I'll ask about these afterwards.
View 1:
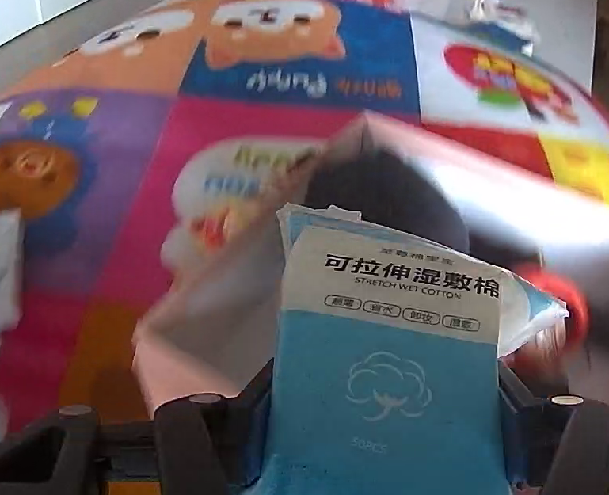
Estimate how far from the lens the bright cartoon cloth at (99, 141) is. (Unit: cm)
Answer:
The bright cartoon cloth at (99, 141) sits 41.4 centimetres from the camera.
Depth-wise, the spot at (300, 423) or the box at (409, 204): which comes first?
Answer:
In the depth comparison of the spot at (300, 423) and the box at (409, 204), the closer one is the spot at (300, 423).
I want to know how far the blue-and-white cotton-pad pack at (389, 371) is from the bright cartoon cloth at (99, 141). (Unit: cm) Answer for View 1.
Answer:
Taking depth into account, the blue-and-white cotton-pad pack at (389, 371) and the bright cartoon cloth at (99, 141) are 36.0 centimetres apart.
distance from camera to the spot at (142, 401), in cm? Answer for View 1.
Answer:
The spot at (142, 401) sits 27.7 centimetres from the camera.
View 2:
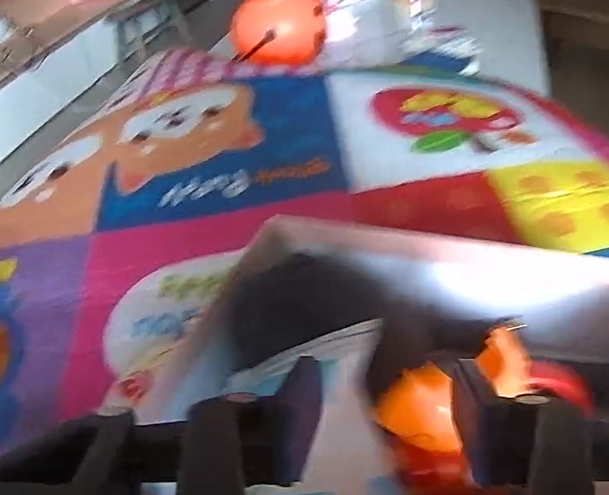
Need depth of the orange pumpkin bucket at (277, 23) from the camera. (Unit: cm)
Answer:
The range from the camera to the orange pumpkin bucket at (277, 23) is 82.0 centimetres.
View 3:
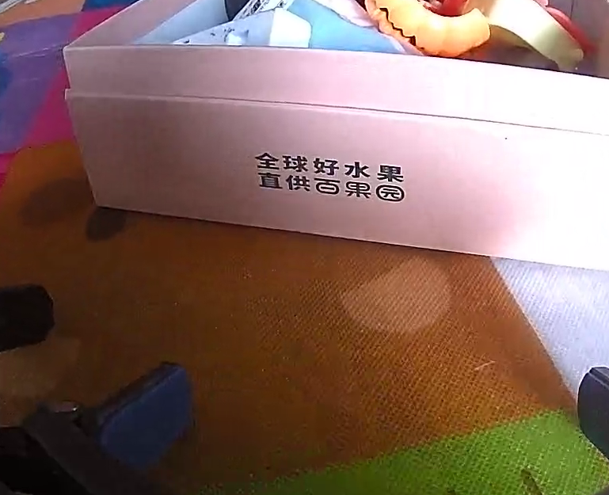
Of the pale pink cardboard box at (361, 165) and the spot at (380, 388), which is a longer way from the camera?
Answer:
Comparing the spot at (380, 388) and the pale pink cardboard box at (361, 165), the more distant object is the pale pink cardboard box at (361, 165).
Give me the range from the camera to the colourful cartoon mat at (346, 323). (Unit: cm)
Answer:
The estimated depth of the colourful cartoon mat at (346, 323) from the camera is 17.5 centimetres.
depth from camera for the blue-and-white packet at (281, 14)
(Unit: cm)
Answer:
In this image, the depth of the blue-and-white packet at (281, 14) is roughly 19.8 centimetres.
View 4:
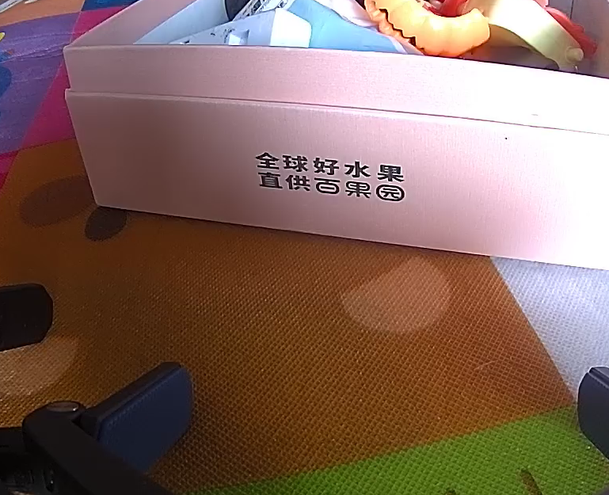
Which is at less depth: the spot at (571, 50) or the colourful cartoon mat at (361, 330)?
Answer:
Comparing the spot at (571, 50) and the colourful cartoon mat at (361, 330), the smaller distance from the camera belongs to the colourful cartoon mat at (361, 330).
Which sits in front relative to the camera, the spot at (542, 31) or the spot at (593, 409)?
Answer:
Weighing the spot at (542, 31) against the spot at (593, 409) for camera distance, the nearer is the spot at (593, 409).
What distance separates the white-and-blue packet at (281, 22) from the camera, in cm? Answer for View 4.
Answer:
As far as I can tell, the white-and-blue packet at (281, 22) is 19.5 centimetres from the camera.
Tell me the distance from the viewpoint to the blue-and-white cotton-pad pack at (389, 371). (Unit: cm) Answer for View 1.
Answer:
The distance from the camera to the blue-and-white cotton-pad pack at (389, 371) is 11.3 centimetres.
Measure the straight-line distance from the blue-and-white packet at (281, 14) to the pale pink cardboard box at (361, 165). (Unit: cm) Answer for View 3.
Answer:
Straight-line distance, the blue-and-white packet at (281, 14) to the pale pink cardboard box at (361, 165): 6.5 centimetres.
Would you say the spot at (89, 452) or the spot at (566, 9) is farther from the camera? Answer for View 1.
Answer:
Between the spot at (566, 9) and the spot at (89, 452), the one that lies farther from the camera is the spot at (566, 9).
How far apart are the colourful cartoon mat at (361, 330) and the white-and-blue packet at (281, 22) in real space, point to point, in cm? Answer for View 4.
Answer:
The real-world distance between the colourful cartoon mat at (361, 330) and the white-and-blue packet at (281, 22) is approximately 10.8 centimetres.
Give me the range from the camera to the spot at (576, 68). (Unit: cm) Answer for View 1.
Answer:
The distance between the lens and the spot at (576, 68) is 82.2 centimetres.
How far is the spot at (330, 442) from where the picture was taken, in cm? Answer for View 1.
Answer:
The spot at (330, 442) appears at a camera distance of 10.6 centimetres.
